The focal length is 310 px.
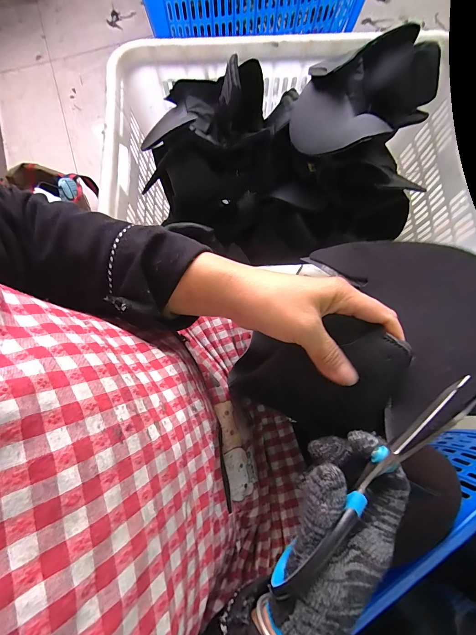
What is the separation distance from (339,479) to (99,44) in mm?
1560

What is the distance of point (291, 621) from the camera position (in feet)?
0.670

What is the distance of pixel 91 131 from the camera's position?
105.7 cm

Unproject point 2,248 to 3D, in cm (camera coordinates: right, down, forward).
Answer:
(-17.5, -5.1, 23.0)

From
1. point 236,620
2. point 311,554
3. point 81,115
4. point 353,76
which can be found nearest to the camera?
point 311,554

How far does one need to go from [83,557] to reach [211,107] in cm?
79.4

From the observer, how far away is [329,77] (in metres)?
0.606

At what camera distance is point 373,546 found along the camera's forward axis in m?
0.214

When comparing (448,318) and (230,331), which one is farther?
(230,331)

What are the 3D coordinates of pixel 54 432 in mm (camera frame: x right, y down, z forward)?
(-83, 52, 141)

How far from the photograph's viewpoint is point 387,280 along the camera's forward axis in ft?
1.023

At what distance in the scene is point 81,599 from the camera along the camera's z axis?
12.8cm

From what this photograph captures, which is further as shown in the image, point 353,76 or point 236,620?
point 353,76

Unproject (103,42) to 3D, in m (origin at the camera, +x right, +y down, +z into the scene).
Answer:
(-0.493, -1.006, 1.139)

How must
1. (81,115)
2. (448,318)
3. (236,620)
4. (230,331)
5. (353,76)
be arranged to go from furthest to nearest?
(81,115)
(353,76)
(230,331)
(448,318)
(236,620)

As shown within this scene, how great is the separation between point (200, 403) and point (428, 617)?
26.96 inches

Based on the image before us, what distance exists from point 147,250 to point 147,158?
0.641 m

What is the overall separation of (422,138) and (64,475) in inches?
38.24

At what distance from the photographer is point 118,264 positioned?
10.26 inches

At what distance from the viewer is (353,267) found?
322 millimetres

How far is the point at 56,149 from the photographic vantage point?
1.077 metres

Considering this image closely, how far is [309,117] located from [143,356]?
63.5 centimetres

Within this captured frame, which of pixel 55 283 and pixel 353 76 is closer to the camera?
pixel 55 283
